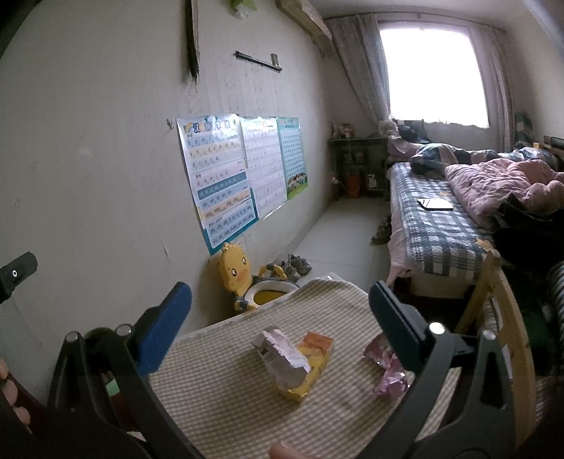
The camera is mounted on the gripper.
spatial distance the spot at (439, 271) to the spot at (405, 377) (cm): 34
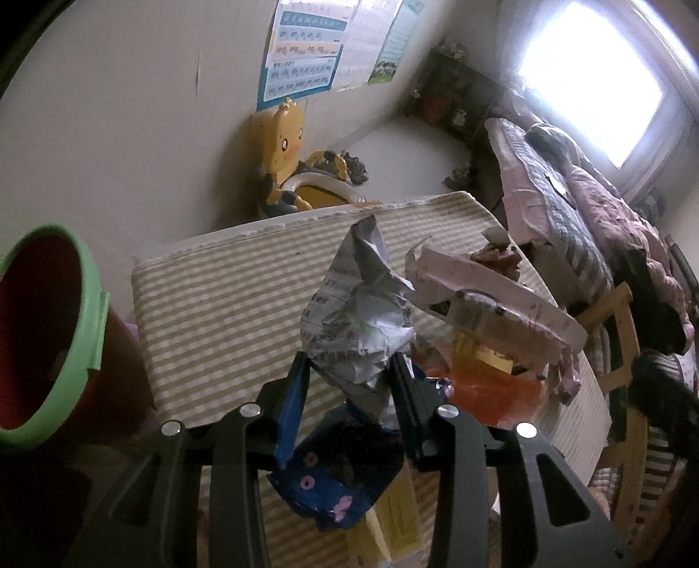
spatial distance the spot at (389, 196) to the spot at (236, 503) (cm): 122
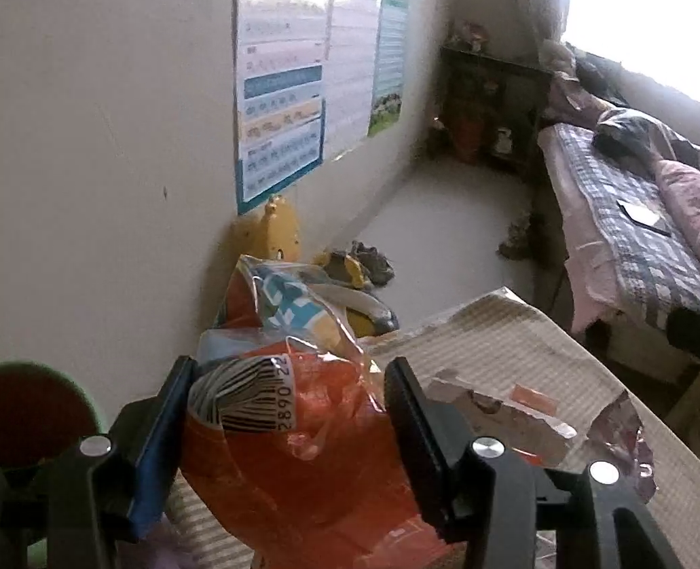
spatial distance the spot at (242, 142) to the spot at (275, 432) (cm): 77
